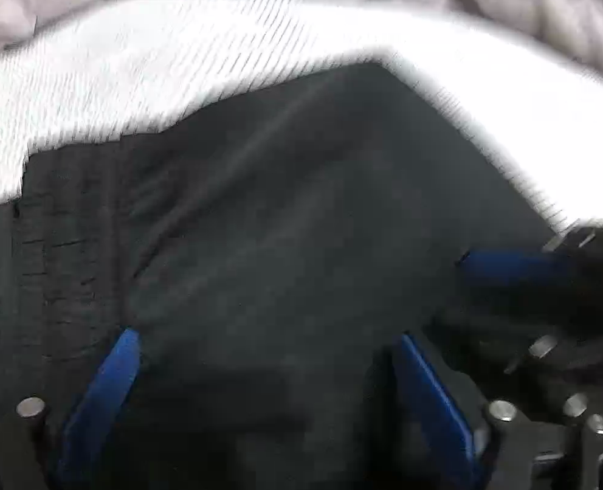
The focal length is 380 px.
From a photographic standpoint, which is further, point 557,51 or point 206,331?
point 557,51

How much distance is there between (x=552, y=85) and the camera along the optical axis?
18.85 inches

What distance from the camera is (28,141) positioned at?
217mm

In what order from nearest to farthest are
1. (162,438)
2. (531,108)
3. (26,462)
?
(26,462), (162,438), (531,108)

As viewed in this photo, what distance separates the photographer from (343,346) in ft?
0.48

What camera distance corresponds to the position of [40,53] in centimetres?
30.2

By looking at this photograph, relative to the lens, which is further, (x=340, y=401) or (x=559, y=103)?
(x=559, y=103)

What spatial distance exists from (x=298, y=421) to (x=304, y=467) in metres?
0.02

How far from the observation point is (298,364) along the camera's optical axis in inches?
5.47

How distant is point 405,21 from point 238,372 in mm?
574

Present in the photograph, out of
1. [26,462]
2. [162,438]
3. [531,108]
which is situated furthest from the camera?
[531,108]

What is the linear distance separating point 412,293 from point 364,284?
0.02 m

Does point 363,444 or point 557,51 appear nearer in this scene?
point 363,444

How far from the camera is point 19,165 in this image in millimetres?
202

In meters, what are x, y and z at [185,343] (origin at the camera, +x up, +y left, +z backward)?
(-0.038, 0.044, -0.136)

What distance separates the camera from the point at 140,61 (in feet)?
1.02

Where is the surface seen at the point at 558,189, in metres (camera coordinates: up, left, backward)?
(0.054, -0.265, -0.318)

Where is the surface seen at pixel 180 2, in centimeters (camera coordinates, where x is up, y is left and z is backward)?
(34.9, 16.7, -44.1)

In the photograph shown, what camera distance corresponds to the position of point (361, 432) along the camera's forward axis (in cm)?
12.7

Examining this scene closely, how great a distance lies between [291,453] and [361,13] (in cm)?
57.6

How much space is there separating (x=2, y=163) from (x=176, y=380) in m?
0.21

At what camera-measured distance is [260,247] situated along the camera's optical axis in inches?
6.46

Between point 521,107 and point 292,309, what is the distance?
442 mm
